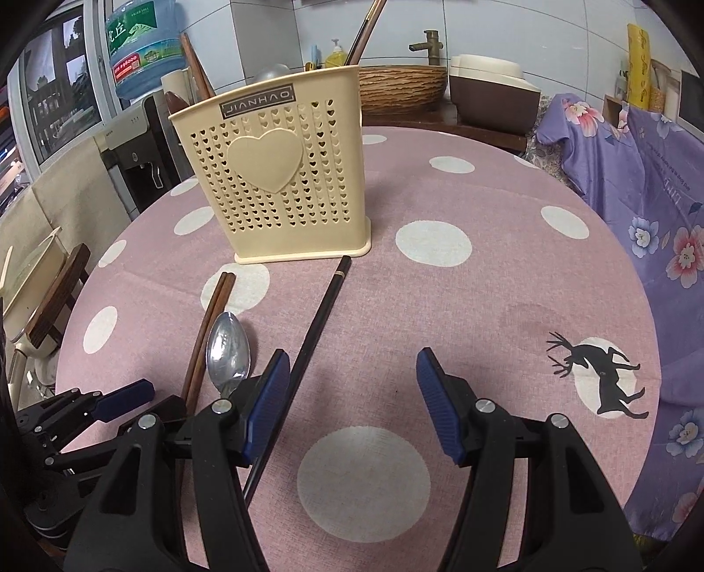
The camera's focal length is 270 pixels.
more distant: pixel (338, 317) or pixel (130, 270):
pixel (130, 270)
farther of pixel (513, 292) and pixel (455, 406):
pixel (513, 292)
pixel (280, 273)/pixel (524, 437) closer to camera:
pixel (524, 437)
